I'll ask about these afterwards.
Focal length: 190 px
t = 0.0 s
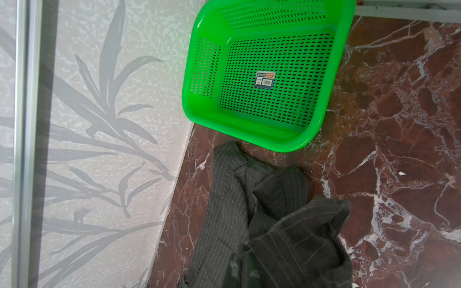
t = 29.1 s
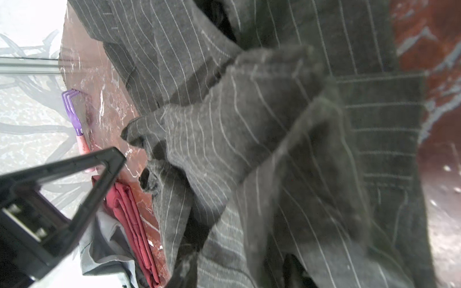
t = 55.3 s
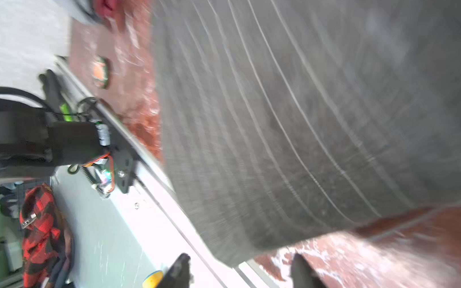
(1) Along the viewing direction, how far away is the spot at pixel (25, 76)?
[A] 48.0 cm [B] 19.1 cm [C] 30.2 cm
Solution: A
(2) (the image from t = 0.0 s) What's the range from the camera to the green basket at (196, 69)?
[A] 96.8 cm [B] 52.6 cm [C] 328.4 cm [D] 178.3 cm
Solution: B
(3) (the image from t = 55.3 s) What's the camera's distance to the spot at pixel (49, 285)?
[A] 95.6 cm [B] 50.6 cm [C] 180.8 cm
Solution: B
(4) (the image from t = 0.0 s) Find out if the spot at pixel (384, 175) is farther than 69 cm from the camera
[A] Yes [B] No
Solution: B
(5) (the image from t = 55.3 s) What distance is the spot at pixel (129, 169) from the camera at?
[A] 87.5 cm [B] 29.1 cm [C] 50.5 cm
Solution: B
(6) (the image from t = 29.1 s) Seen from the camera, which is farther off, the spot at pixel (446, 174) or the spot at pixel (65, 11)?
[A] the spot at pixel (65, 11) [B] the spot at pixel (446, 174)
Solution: A
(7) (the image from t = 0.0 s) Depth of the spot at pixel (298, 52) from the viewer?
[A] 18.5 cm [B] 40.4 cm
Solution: B
